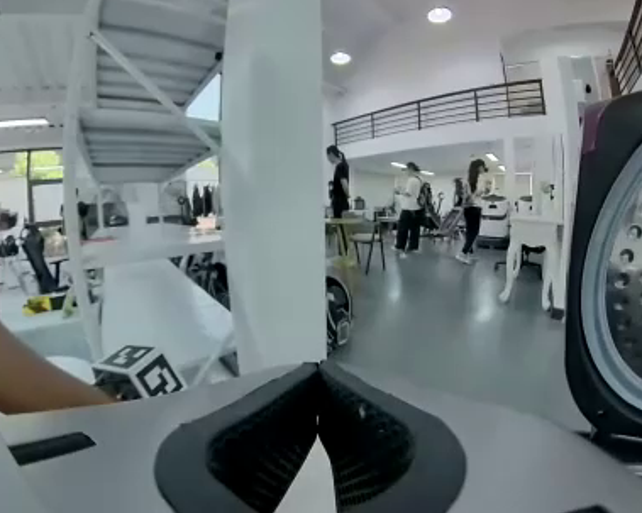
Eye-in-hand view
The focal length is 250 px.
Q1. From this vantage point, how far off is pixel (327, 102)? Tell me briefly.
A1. 6.69 m, roughly.

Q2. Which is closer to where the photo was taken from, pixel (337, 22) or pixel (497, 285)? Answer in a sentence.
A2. Pixel (497, 285) is the nearer one.

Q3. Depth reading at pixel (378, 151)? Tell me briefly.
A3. 6.20 m or so.

